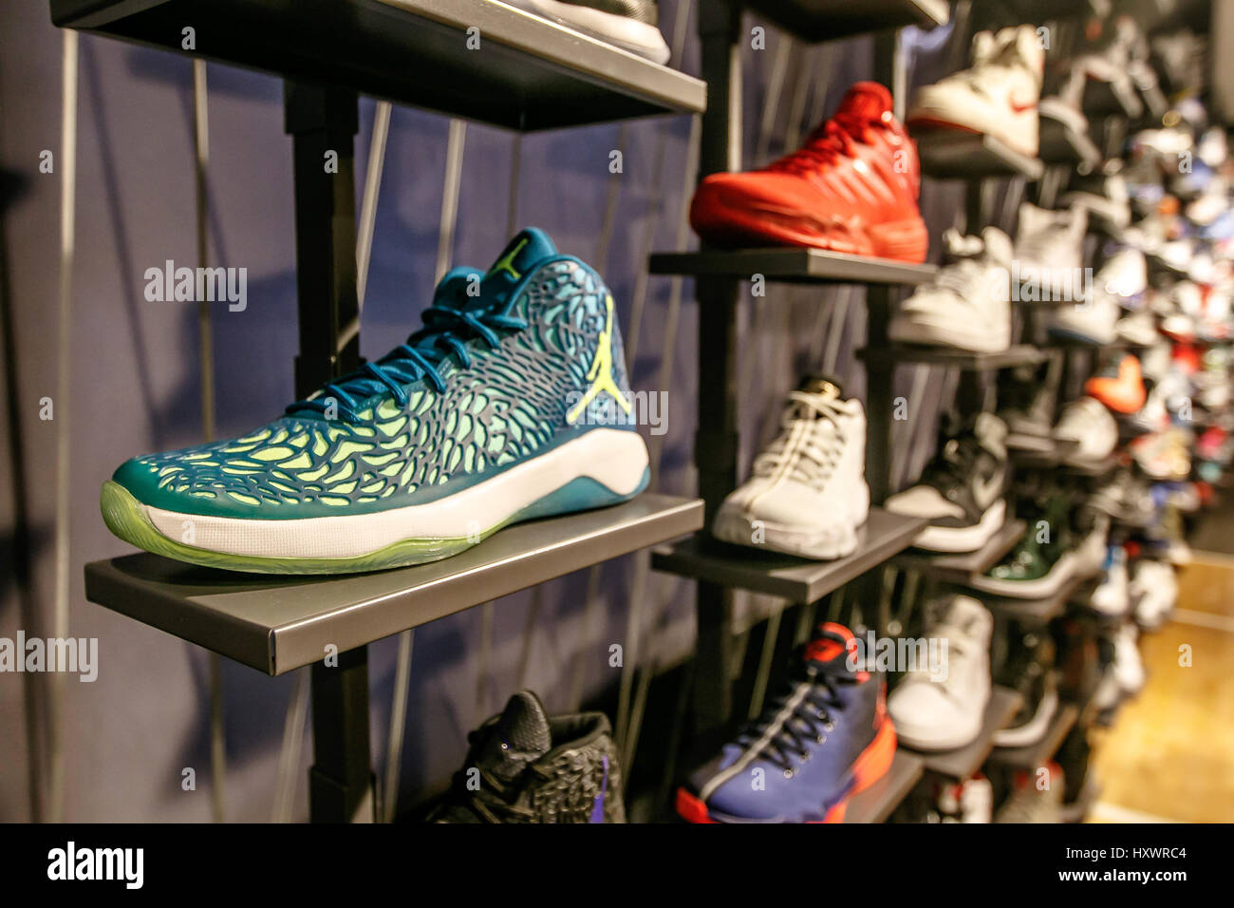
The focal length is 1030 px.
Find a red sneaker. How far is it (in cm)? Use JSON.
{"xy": [826, 190], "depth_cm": 86.4}
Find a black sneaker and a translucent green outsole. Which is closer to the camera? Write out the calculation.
Black sneaker: pixel (537, 769), depth ≈ 71.9 cm
Translucent green outsole: pixel (378, 559), depth ≈ 56.5 cm
Comparison: 56.5 < 71.9
Answer: translucent green outsole
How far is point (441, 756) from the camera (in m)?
0.97
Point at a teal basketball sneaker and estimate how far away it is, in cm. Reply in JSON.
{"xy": [414, 436], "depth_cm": 59.7}
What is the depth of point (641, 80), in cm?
63.1
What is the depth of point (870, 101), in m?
0.96
